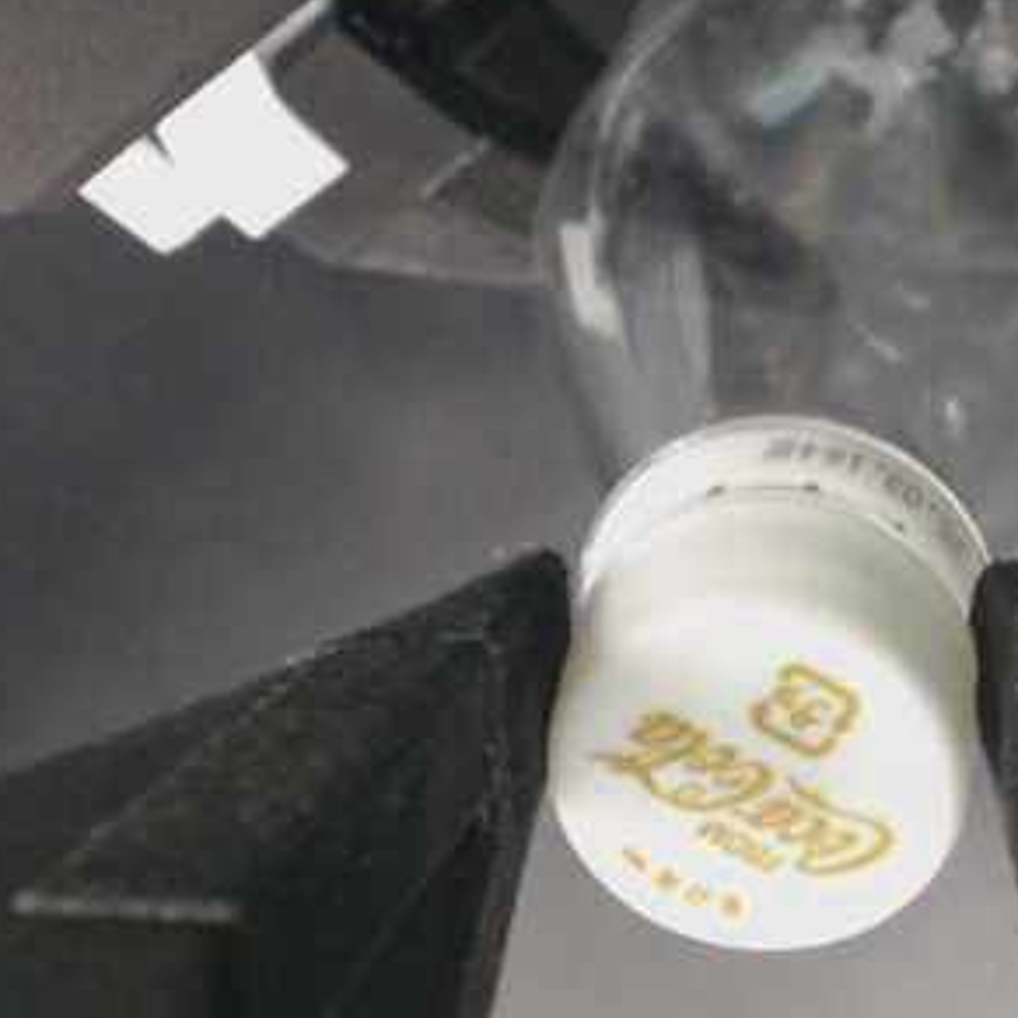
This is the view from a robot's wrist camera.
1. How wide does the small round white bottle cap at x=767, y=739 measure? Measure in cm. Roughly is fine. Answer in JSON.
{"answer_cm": 3}
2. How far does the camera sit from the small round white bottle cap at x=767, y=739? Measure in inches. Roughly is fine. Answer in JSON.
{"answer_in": 6}
